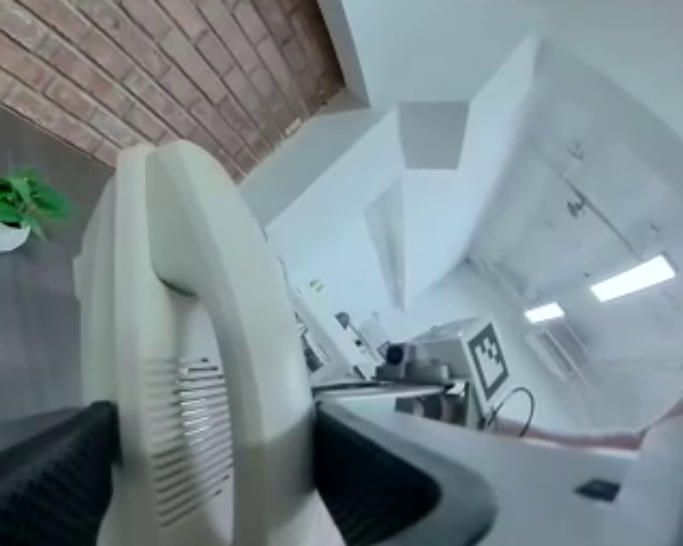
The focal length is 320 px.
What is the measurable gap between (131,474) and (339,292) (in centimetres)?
275.4

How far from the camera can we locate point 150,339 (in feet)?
0.257

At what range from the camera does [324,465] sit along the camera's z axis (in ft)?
0.287

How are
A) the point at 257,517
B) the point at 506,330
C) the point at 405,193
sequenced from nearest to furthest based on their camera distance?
the point at 257,517
the point at 405,193
the point at 506,330

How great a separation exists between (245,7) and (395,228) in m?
1.707

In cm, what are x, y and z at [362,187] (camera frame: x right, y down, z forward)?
(8.5, -30.6, 119.8)

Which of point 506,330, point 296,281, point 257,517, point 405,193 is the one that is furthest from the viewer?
point 506,330

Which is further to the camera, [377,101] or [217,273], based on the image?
[377,101]

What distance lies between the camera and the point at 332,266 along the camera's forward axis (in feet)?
7.358

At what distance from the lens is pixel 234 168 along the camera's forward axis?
3.081ft

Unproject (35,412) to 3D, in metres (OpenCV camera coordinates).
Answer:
(-0.220, 0.118, 0.163)

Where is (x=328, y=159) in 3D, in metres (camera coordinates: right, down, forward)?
(-0.026, -0.342, 0.974)

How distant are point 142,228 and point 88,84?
0.660 meters

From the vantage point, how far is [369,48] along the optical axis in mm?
780

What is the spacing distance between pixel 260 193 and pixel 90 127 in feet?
1.833

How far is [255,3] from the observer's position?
58.9cm

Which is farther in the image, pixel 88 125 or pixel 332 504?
pixel 88 125

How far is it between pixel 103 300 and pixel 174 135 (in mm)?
785

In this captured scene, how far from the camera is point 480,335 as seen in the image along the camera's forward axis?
28.7 cm

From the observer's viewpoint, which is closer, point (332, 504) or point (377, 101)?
point (332, 504)

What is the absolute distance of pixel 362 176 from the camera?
114.6 cm

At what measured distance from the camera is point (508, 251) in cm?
479.5

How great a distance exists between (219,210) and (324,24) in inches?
37.26
